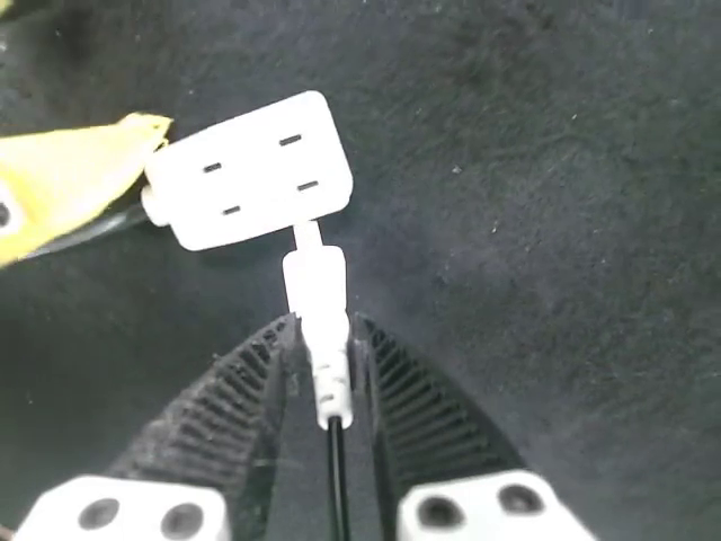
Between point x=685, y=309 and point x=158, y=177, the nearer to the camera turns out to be point x=158, y=177.
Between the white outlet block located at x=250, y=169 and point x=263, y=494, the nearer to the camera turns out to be point x=263, y=494.
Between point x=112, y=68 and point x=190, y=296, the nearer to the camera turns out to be point x=112, y=68.
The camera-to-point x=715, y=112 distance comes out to 141 millimetres.
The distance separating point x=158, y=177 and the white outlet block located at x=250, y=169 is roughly 25 millimetres.
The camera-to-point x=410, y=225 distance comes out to 155 millimetres.
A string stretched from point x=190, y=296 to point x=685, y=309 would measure 157 millimetres.
